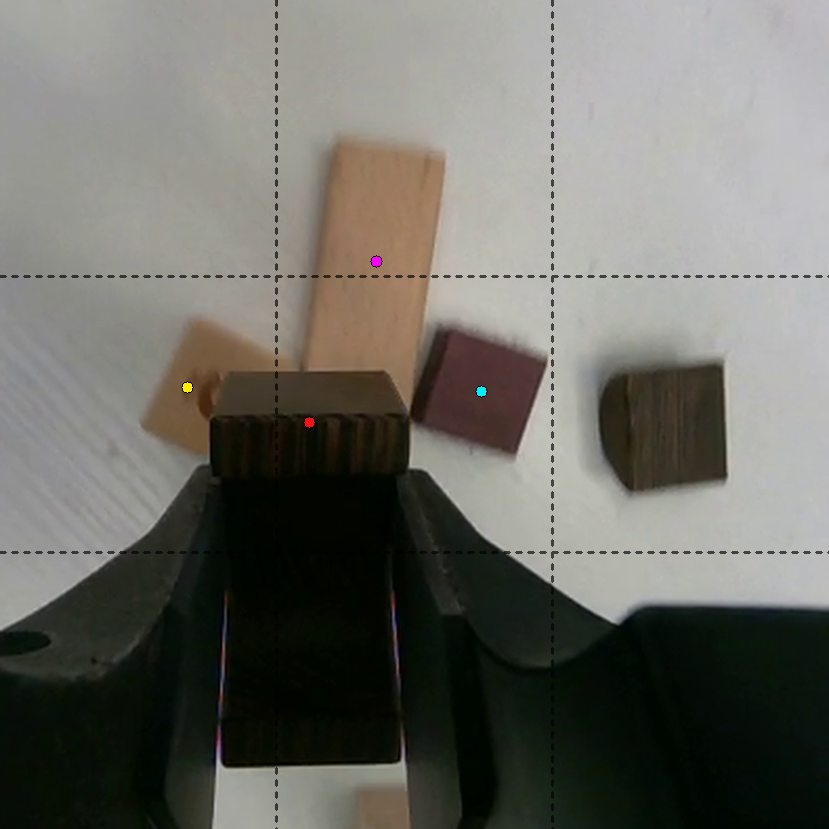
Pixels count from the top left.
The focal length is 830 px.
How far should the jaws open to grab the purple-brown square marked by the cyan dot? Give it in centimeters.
3.1
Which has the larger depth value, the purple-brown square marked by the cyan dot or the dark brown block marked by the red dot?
purple-brown square
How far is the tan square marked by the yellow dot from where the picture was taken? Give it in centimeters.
19.8
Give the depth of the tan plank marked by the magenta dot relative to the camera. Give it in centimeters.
21.5
